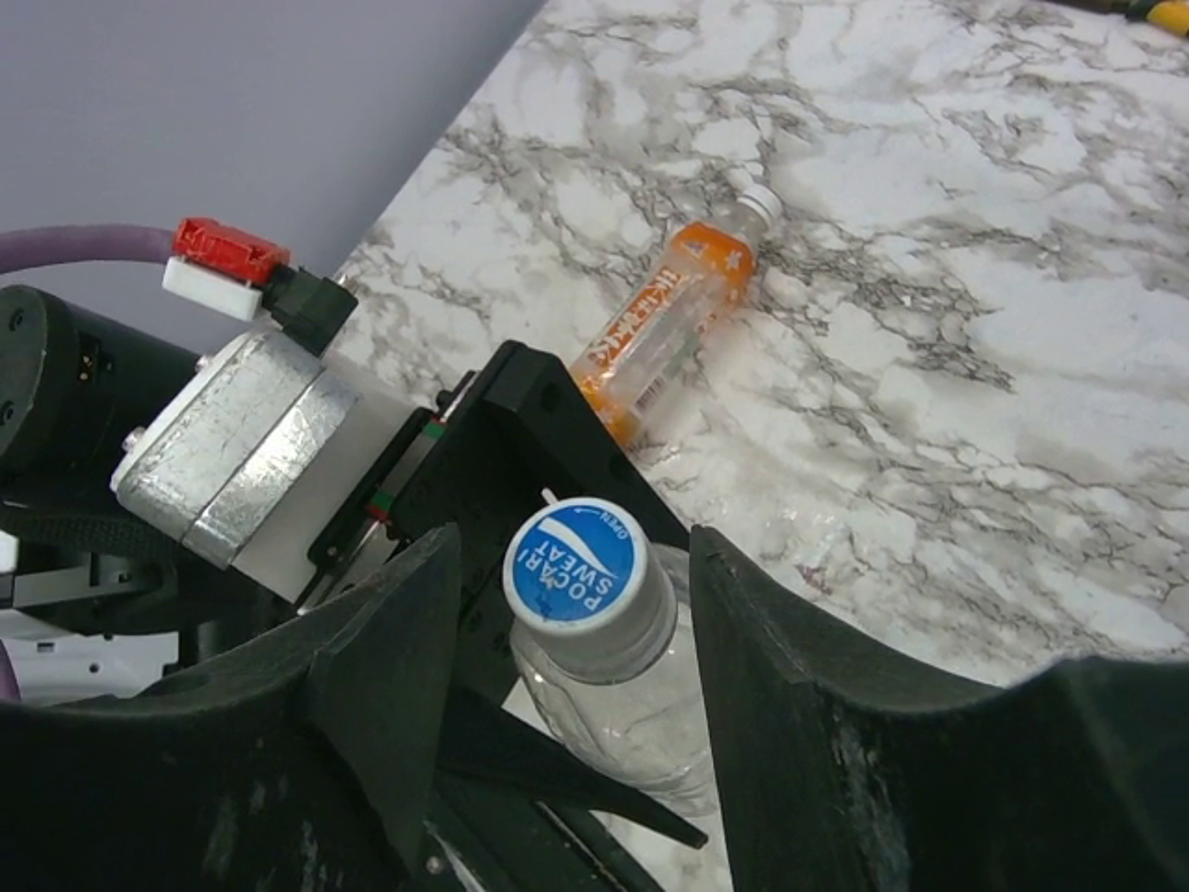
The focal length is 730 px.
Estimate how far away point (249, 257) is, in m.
0.144
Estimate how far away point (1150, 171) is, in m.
0.463
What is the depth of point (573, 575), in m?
0.138
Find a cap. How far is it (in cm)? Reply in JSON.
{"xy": [587, 590], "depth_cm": 13.6}
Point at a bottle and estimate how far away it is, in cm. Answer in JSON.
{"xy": [604, 655], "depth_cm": 14.2}
